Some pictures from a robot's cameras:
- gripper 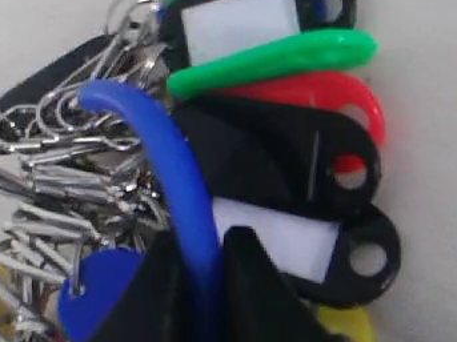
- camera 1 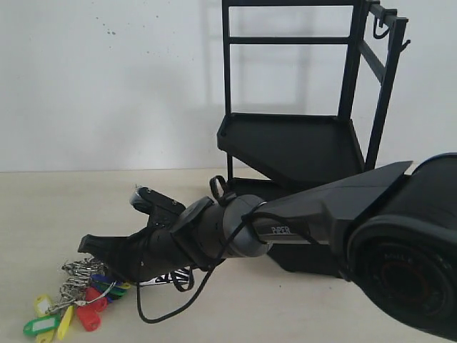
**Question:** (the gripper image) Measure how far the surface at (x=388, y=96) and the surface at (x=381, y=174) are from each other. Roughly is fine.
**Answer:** 16 mm

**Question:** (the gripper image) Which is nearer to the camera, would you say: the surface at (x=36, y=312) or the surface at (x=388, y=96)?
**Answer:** the surface at (x=388, y=96)

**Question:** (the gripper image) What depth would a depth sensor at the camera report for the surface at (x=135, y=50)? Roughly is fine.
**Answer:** 163 mm

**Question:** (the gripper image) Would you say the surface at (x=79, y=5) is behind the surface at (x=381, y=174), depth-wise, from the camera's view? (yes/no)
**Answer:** yes

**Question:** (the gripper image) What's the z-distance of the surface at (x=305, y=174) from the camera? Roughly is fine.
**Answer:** 123 mm

